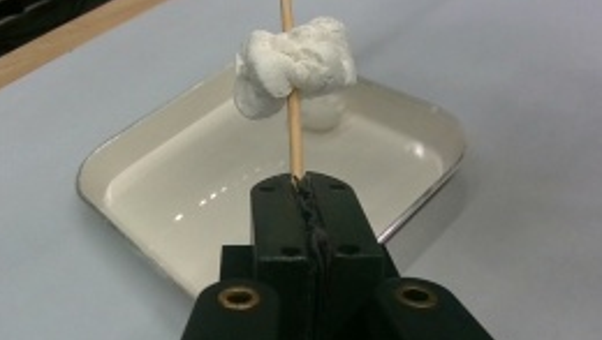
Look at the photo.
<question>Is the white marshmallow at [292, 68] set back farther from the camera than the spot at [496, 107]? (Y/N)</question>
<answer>N</answer>
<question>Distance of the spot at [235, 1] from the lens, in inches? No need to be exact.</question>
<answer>16 in</answer>
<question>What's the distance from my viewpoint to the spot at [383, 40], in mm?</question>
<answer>345 mm</answer>
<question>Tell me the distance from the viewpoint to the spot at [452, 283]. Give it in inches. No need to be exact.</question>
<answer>8 in</answer>
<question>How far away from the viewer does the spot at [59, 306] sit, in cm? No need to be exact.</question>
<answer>21 cm</answer>
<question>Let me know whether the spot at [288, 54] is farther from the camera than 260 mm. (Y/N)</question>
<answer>N</answer>
